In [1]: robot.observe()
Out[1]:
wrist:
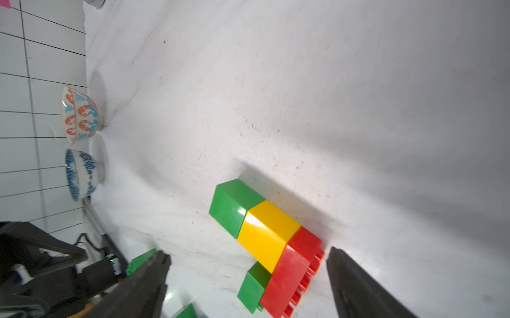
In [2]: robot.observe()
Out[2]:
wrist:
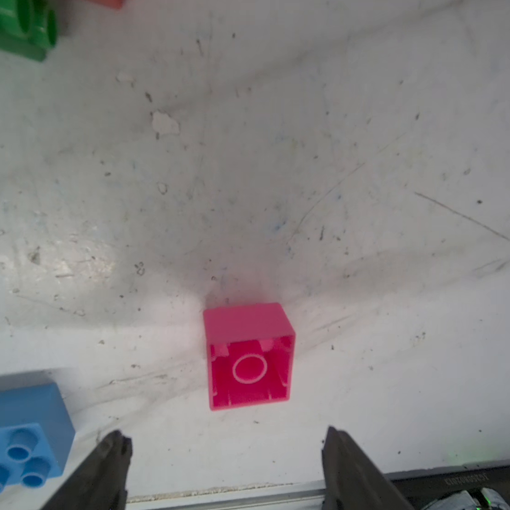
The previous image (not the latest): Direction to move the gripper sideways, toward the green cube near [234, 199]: left.
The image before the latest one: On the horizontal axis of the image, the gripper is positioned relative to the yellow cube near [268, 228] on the left.
